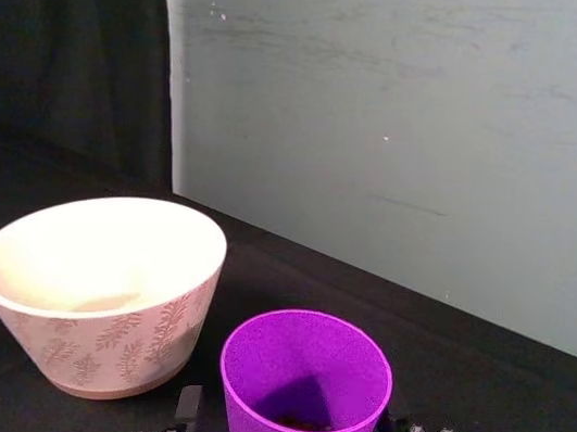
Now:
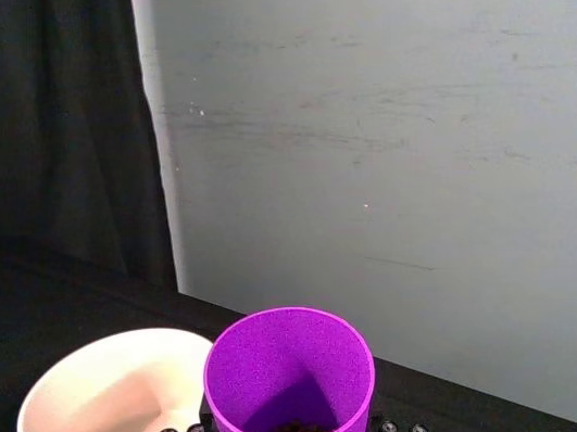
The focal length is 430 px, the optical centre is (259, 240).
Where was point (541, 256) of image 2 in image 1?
[564, 212]
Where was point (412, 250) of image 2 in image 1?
[426, 192]
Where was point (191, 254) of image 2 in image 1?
[191, 175]
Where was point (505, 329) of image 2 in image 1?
[508, 287]
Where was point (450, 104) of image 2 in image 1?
[501, 30]
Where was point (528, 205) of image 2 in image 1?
[563, 154]
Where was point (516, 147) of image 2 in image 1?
[565, 86]
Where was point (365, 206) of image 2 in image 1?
[384, 139]
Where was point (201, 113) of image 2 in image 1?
[222, 17]
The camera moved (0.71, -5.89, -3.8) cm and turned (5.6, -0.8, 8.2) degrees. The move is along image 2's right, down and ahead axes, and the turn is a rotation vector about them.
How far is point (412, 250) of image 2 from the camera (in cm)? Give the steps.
Same point in image 1: (426, 192)
Lens distortion: small
With the camera's turn undone = (426, 192) rotated by (-5.6, 0.8, -8.2) degrees = (426, 210)
Parallax in y = 210 - 250 = -40 px
Pixels from centre = 210 - 240 = -30 px
Depth = (focal length × move down - pixels from centre × move ahead) / parallax = (430 × (-5.89) - (-30) × (-3.8)) / (-40) = (-2532.7 - 114) / (-40) = -2646.7 / (-40) = 66.2 cm
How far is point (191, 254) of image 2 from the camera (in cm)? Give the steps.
Same point in image 1: (191, 175)
Lens distortion: small
With the camera's turn undone = (191, 175) rotated by (-5.6, 0.8, -8.2) degrees = (192, 227)
Parallax in y = 227 - 254 = -27 px
Pixels from centre = 227 - 240 = -13 px
Depth = (focal length × move down - pixels from centre × move ahead) / parallax = (430 × (-5.89) - (-13) × (-3.8)) / (-27) = (-2532.7 - 49.4) / (-27) = -2582.1 / (-27) = 95.6 cm
